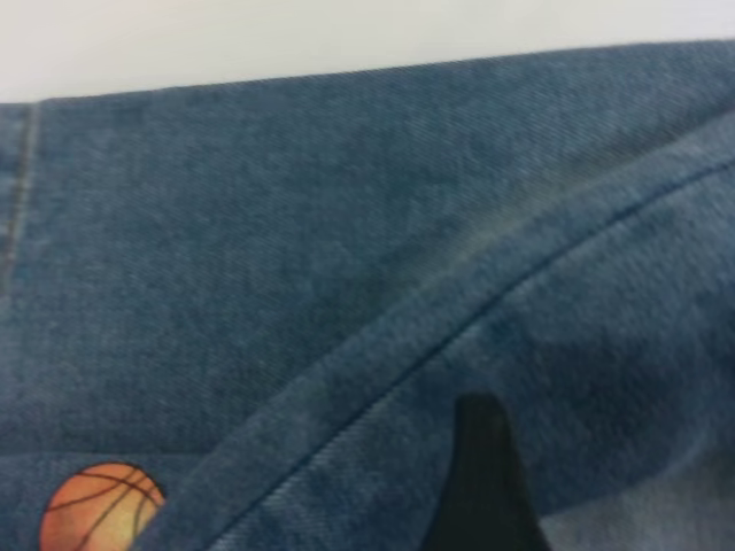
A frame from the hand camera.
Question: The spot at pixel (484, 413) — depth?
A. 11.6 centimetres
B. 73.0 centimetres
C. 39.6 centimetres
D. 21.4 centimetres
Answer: A

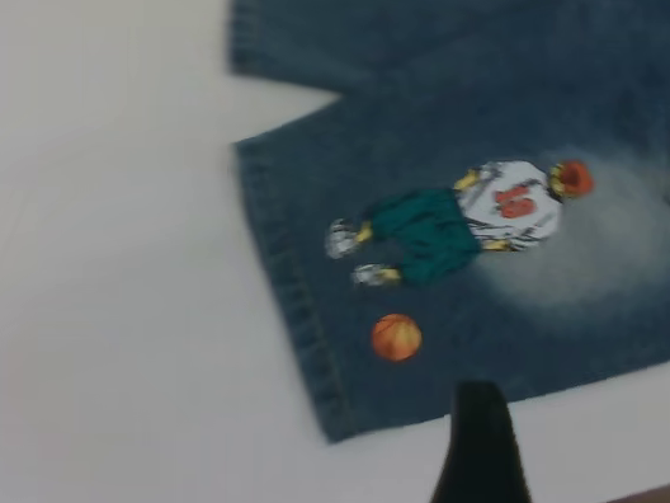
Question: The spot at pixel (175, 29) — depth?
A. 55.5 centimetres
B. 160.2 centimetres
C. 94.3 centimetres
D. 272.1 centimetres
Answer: A

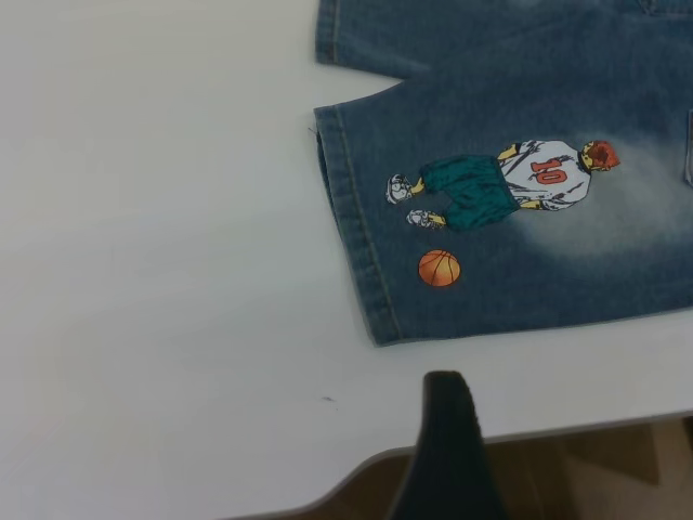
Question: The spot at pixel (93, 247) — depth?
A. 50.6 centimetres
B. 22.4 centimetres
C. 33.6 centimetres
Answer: A

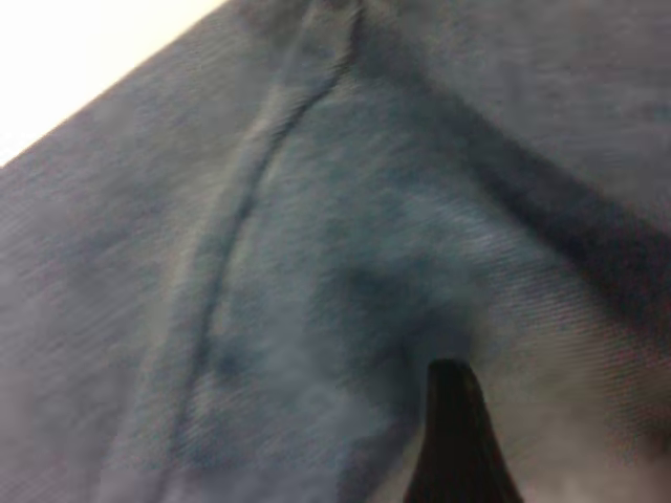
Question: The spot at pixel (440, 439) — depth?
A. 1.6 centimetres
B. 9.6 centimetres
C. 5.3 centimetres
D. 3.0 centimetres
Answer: B

